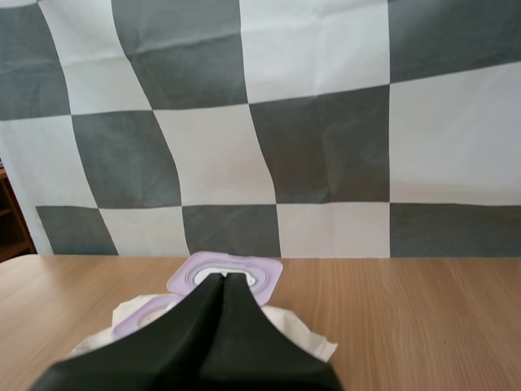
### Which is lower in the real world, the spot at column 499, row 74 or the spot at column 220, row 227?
the spot at column 220, row 227

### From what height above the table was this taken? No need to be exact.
247 millimetres

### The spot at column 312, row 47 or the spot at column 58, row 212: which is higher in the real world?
the spot at column 312, row 47

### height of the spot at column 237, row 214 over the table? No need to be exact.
68 millimetres

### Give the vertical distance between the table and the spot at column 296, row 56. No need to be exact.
270 millimetres

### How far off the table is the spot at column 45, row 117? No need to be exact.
246 millimetres

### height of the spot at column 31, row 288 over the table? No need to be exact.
0 millimetres

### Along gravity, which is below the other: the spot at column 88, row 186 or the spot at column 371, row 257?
the spot at column 371, row 257

